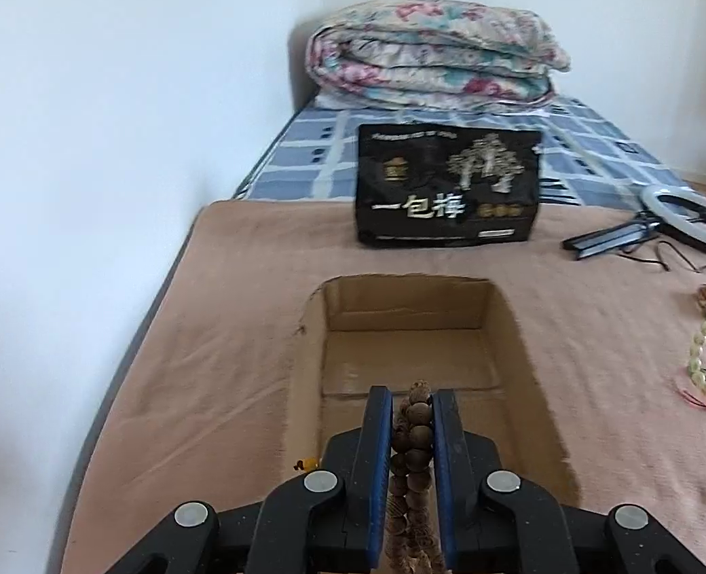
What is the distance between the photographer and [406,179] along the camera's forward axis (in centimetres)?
47.5

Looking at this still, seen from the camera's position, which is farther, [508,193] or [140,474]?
[508,193]

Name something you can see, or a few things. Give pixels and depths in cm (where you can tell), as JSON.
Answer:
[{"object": "folded quilt", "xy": [434, 56], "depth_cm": 99.5}, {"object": "black printed bag", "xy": [447, 184], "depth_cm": 48.1}, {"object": "ring light", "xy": [699, 219]}, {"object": "brown wooden bead strand", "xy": [413, 464]}, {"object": "open cardboard box", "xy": [502, 328], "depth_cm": 34.0}]

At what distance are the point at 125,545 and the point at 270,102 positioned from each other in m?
0.899

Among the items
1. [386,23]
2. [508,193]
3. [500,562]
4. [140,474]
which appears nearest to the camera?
[500,562]

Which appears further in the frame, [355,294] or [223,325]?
[223,325]

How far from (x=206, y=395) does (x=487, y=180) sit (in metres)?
0.393

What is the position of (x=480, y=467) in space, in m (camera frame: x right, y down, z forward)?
(0.026, 0.038, 0.078)

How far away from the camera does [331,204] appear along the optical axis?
1.966 ft

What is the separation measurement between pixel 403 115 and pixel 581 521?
3.567 ft

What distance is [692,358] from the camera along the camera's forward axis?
340 millimetres

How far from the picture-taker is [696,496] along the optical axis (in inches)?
8.85

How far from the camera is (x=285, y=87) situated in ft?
3.293

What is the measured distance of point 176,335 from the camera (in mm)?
408

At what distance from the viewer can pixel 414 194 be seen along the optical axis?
48.0 centimetres

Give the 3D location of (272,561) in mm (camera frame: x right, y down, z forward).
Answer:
(-14, 42, 55)

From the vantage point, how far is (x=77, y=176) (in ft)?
1.027

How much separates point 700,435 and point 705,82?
1.909 m
